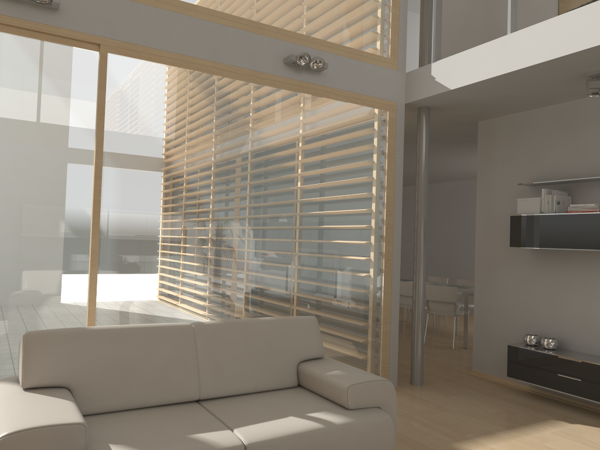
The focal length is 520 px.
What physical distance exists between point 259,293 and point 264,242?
411 millimetres

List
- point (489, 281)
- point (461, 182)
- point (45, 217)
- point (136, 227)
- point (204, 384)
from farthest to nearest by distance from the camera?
1. point (461, 182)
2. point (489, 281)
3. point (136, 227)
4. point (45, 217)
5. point (204, 384)

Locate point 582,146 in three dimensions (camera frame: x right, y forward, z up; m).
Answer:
(2.51, 4.61, 0.70)

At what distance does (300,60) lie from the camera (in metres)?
4.28

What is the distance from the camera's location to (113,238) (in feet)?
11.8

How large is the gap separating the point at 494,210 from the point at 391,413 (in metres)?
3.06

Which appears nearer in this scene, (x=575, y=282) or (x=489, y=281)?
(x=575, y=282)

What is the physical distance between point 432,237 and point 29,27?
366 inches

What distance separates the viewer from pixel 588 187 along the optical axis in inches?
179

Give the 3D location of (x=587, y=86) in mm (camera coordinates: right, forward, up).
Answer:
(2193, 3964, 1057)

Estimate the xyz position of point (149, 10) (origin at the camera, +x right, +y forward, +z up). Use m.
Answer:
(-1.08, 3.73, 1.54)

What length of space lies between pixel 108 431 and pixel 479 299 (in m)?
4.14

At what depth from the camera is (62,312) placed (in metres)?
3.44

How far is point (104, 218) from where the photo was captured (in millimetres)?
3560

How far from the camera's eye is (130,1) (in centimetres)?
366

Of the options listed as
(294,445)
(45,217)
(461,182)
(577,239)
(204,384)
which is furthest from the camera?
(461,182)

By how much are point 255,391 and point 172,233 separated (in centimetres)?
135

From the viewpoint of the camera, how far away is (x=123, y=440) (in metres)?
2.33

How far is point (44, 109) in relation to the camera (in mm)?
3397

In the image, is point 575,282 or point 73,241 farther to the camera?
point 575,282

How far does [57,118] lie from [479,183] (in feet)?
13.5

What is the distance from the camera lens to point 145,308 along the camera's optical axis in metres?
3.70
